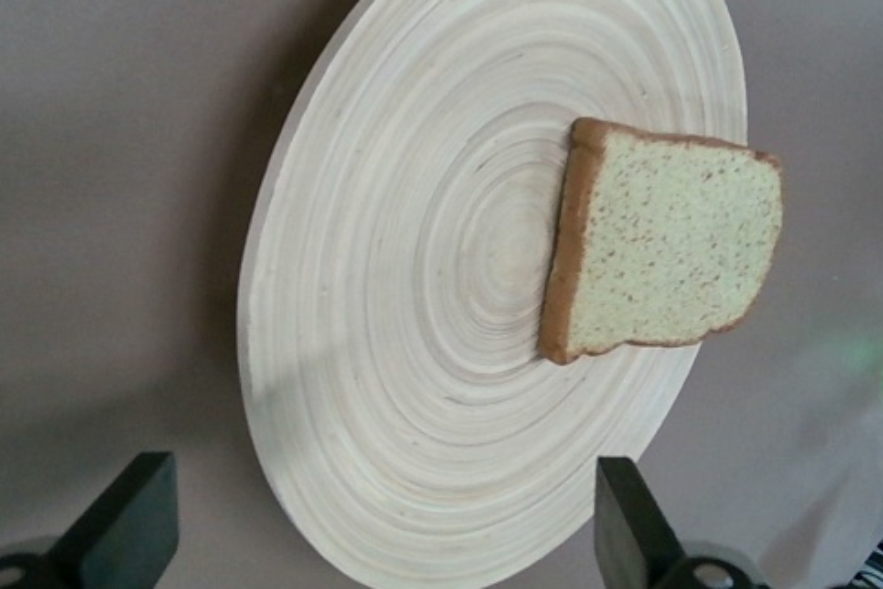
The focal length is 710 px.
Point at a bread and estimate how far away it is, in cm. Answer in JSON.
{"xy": [670, 222], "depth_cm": 34.8}
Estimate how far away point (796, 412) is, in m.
0.665
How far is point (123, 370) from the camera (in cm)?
22.7
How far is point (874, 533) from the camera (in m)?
1.021
